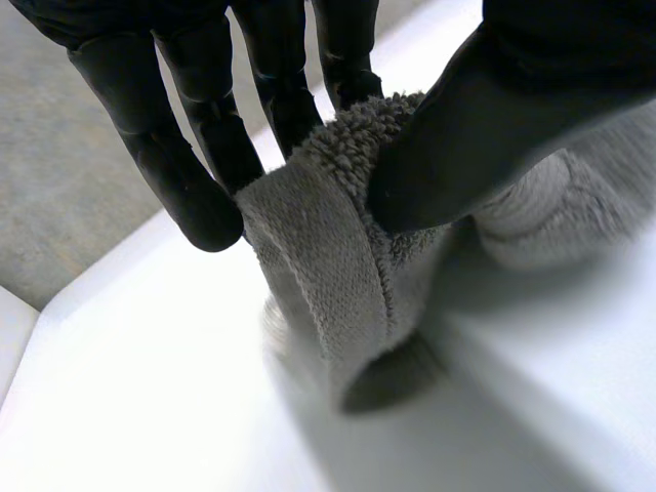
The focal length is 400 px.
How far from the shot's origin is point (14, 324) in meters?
0.565

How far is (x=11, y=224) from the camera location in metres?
0.596

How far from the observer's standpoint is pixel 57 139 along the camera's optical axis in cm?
58.4

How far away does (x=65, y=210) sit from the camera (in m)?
0.618

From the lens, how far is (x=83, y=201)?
24.61 inches

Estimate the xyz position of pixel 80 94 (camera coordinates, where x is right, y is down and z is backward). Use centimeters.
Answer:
(-36.0, -22.4, -57.7)

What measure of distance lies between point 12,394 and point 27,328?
0.497 feet

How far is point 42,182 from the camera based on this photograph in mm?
594

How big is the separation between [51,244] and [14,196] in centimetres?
8.5

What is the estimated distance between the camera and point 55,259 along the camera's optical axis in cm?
63.5

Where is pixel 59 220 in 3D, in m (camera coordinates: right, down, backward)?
(-0.418, -0.044, -0.620)

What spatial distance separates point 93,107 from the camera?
0.588 m

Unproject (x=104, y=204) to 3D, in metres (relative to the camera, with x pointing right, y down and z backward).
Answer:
(-0.359, -0.072, -0.638)

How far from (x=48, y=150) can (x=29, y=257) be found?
17.2cm

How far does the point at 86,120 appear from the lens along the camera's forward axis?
0.590 m
